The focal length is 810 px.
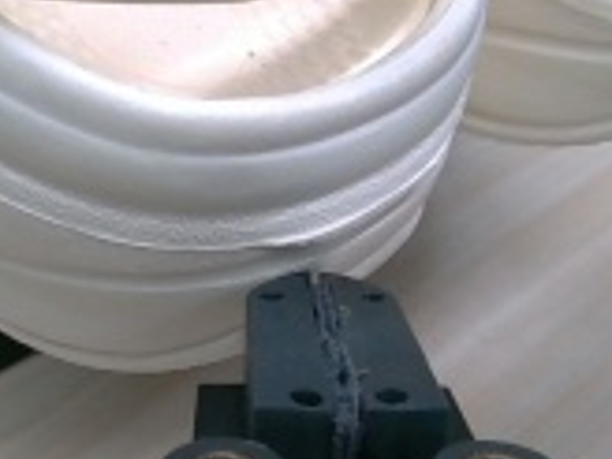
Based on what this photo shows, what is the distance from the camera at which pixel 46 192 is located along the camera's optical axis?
0.273 ft

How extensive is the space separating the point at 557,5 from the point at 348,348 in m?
0.089

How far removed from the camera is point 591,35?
0.497 ft

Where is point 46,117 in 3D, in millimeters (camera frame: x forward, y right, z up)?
(80, -26, 11)

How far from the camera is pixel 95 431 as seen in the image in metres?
0.222

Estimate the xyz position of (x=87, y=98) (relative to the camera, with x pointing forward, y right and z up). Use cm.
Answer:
(7.9, -2.2, 1.3)

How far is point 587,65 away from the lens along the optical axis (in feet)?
0.517

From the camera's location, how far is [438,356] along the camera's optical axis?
25.0 centimetres

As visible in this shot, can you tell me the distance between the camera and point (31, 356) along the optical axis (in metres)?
0.240

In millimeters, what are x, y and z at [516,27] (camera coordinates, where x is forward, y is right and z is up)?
(157, 39, 37)

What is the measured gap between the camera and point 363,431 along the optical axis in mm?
75

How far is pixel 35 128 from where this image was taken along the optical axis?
8.1cm

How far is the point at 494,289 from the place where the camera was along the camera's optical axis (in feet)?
0.899

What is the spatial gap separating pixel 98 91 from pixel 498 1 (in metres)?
0.097
